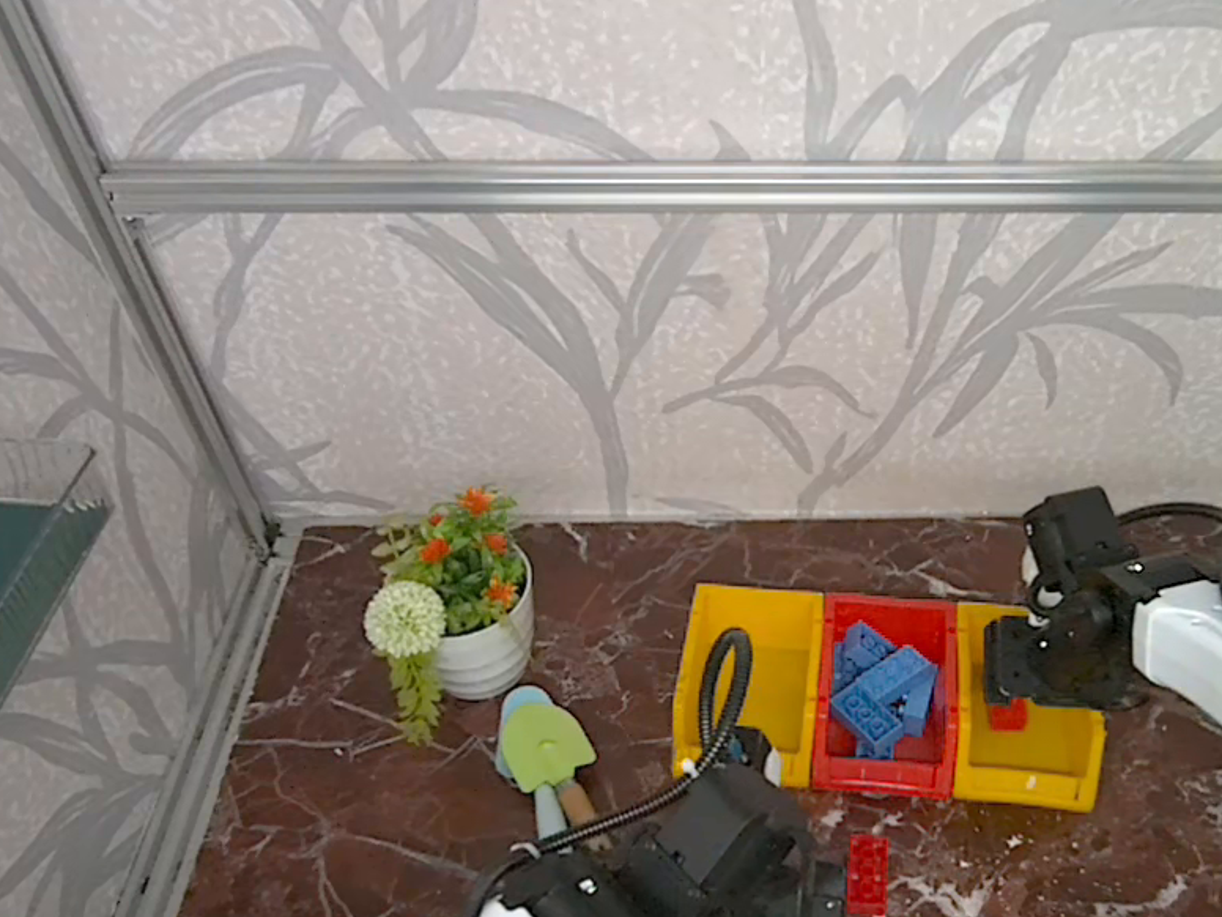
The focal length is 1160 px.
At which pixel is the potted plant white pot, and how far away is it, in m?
(452, 610), 0.985 m
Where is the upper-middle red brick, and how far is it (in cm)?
(868, 859), 96.4 cm
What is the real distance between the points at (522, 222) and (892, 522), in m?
0.483
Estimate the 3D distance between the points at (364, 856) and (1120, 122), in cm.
87.8
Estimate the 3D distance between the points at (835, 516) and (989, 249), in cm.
33.8
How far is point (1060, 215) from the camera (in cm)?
101.6
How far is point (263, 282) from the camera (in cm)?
104.8
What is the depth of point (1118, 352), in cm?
112.0
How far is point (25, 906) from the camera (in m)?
0.900
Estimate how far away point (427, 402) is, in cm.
115.5
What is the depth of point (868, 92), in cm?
93.0
